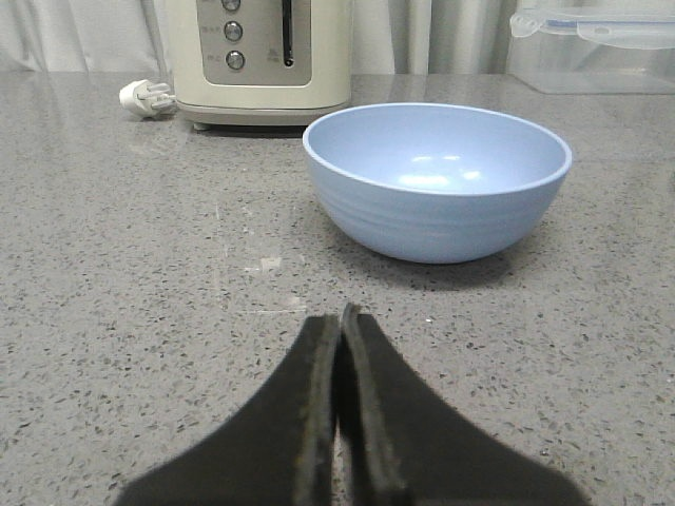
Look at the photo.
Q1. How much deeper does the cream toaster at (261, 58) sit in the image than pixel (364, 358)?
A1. I'd say 30.1 cm.

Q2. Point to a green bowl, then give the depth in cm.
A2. The camera can't see the green bowl from here.

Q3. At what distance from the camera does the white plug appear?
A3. Roughly 46.0 cm.

